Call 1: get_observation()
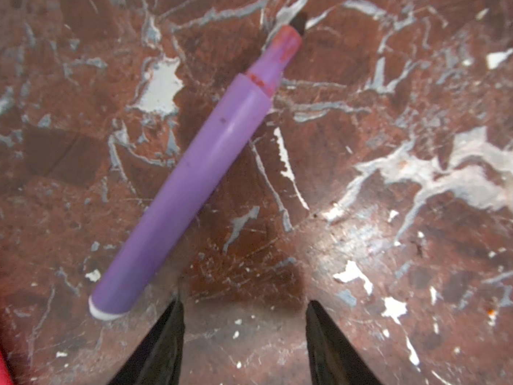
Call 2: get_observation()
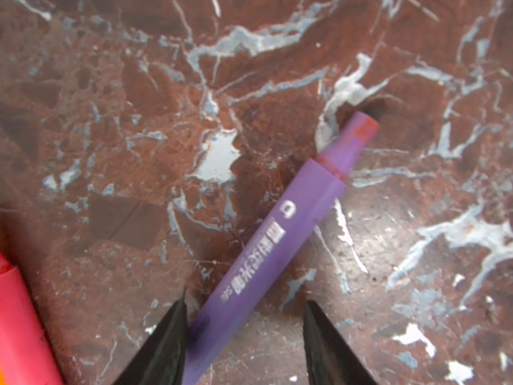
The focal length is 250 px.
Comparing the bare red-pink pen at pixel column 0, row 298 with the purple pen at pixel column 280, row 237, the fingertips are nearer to the purple pen.
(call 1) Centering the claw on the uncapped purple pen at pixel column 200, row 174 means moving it one centimetre to the left and five centimetres up.
